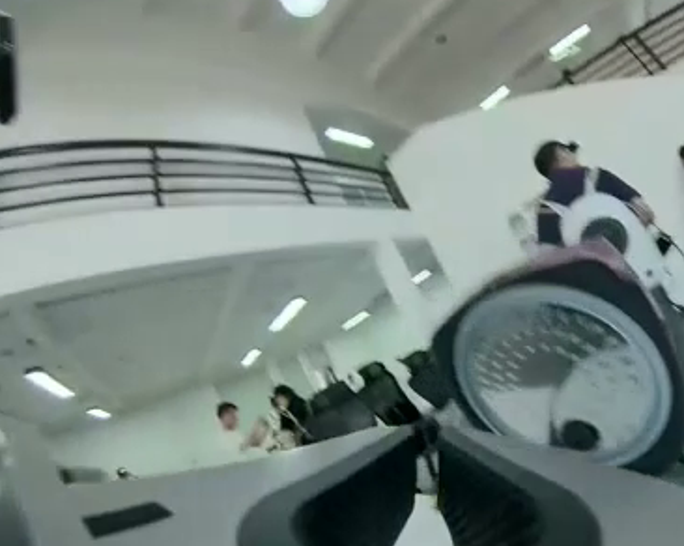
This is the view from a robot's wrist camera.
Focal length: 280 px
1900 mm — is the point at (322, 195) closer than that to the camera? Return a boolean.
False
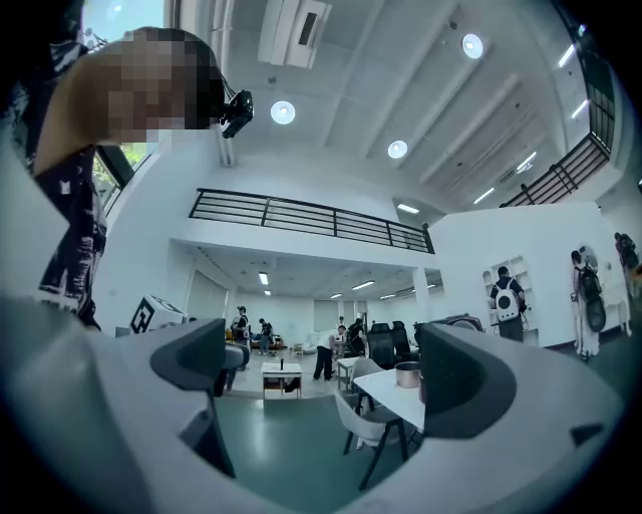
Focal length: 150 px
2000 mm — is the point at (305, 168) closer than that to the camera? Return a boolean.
False
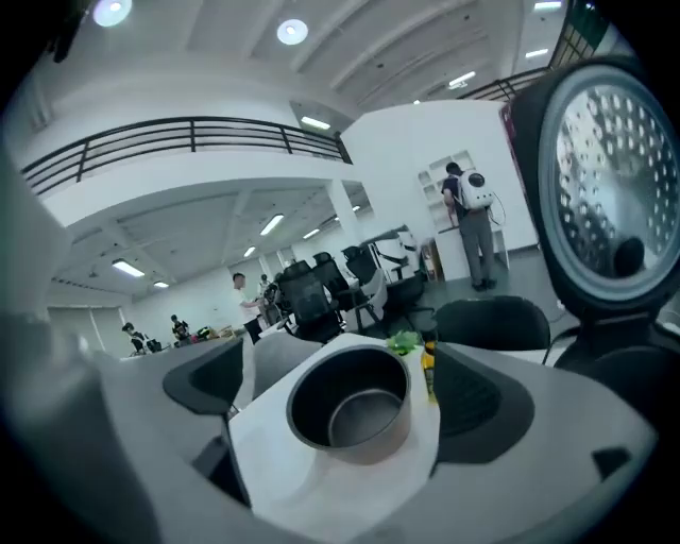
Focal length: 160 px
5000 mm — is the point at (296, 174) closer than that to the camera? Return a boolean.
True
